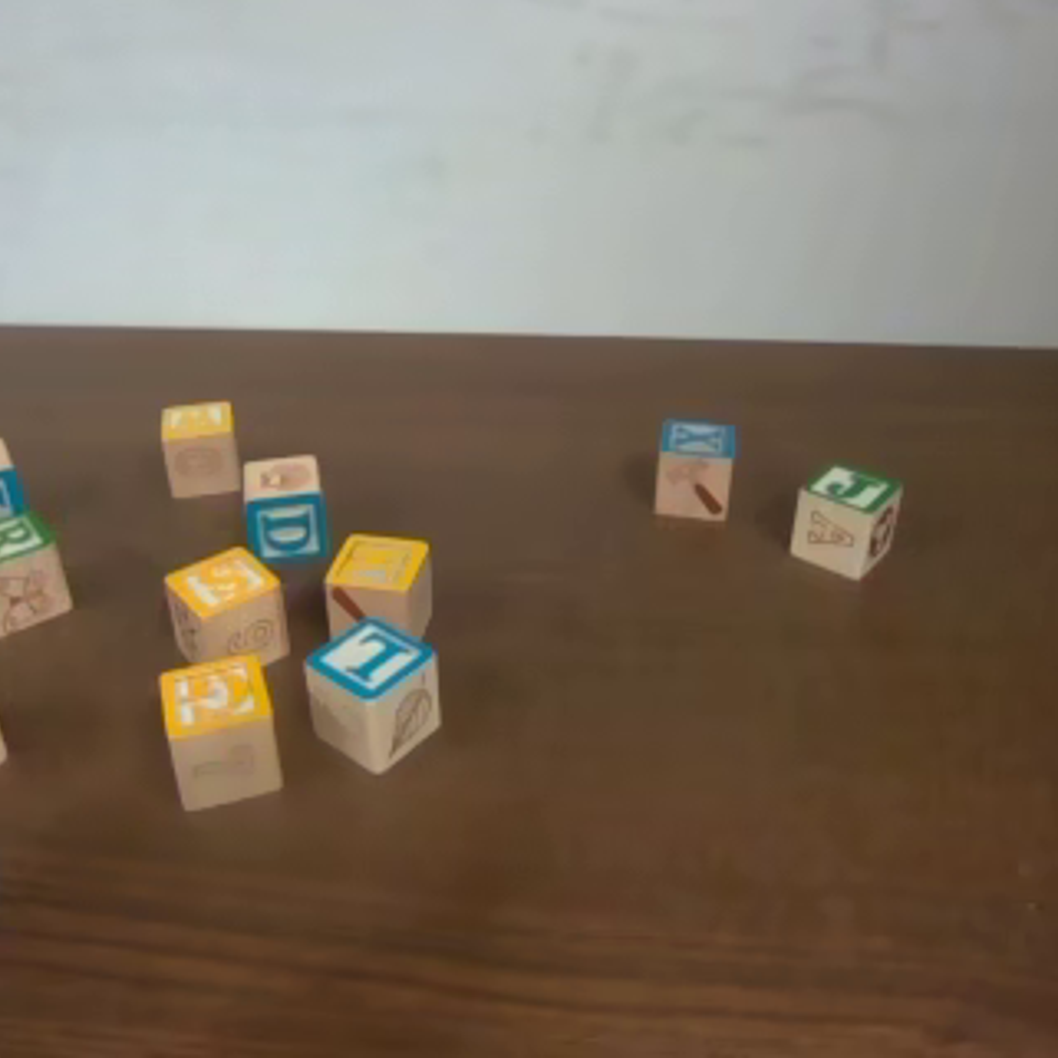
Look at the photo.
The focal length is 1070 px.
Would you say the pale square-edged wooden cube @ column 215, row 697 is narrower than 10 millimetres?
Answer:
no
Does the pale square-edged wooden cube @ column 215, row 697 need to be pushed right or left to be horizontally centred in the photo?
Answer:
right
